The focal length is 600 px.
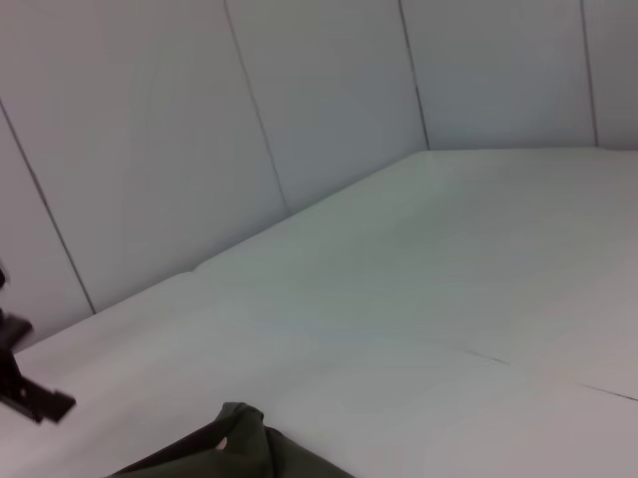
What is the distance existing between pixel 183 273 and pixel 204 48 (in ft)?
1.189

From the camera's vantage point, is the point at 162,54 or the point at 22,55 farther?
the point at 162,54

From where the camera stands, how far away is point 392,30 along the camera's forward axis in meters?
1.202

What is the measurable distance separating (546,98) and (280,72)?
1.508ft

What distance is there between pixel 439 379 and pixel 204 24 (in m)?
0.703

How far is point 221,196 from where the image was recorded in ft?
3.381

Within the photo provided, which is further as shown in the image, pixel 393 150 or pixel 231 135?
pixel 393 150

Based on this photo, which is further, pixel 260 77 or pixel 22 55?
pixel 260 77

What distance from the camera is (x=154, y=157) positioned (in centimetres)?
94.8

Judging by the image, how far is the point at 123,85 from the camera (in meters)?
0.903

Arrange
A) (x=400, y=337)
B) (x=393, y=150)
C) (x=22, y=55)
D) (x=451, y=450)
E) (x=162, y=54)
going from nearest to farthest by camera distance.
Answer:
(x=451, y=450), (x=400, y=337), (x=22, y=55), (x=162, y=54), (x=393, y=150)

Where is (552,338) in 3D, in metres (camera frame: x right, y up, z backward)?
(0.201, -0.086, -0.537)

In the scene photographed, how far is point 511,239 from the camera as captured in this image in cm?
75.6

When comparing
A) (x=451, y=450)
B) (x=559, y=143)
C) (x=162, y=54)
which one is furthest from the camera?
(x=559, y=143)

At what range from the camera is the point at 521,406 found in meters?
0.462

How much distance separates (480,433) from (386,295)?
0.269 metres

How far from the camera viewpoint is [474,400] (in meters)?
0.483

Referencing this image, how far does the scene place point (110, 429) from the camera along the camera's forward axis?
0.583 m

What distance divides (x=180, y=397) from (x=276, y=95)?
24.55 inches

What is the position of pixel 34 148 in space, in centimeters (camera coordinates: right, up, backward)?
(-40.1, 12.8, -84.3)

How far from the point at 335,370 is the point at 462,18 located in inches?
30.63

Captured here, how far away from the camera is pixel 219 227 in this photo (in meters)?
1.036

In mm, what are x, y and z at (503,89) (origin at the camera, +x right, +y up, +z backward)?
(323, 275, -1097)
